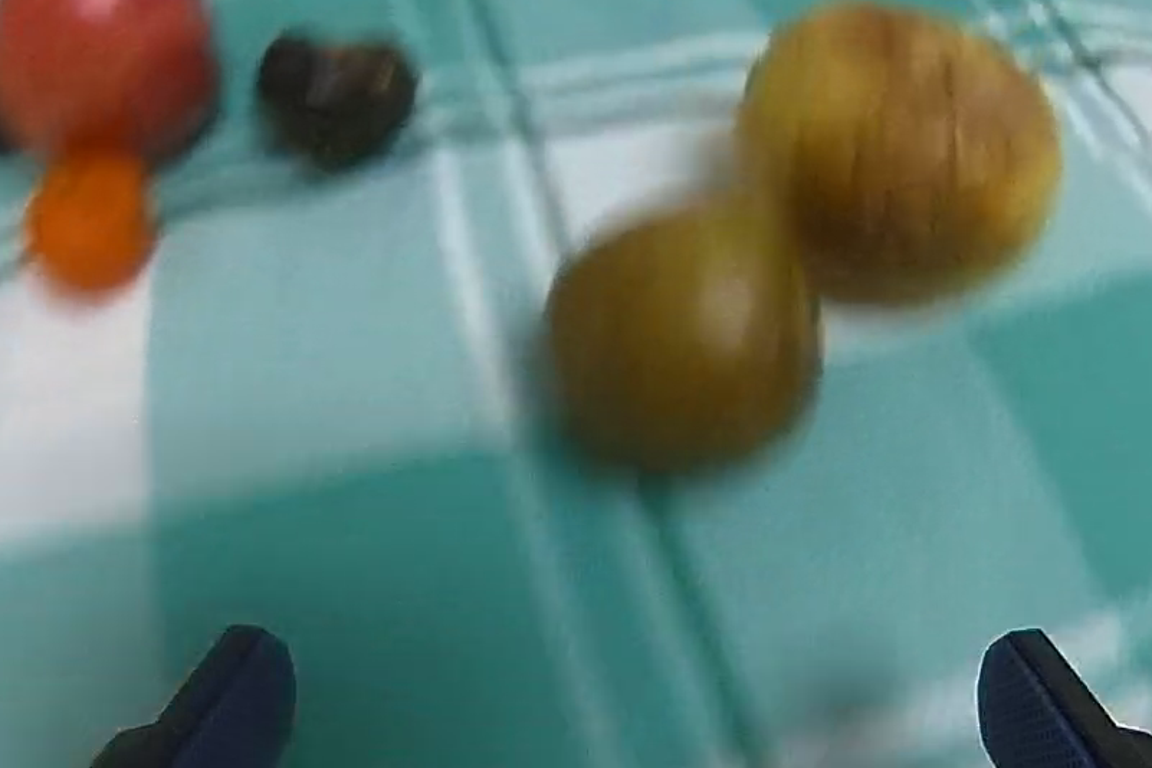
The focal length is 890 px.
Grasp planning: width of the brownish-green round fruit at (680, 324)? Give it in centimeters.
approx. 4.4cm
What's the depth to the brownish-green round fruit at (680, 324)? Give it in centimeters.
approx. 13.1cm
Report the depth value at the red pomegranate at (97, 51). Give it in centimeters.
approx. 16.2cm
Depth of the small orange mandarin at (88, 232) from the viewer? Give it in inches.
approx. 6.5in
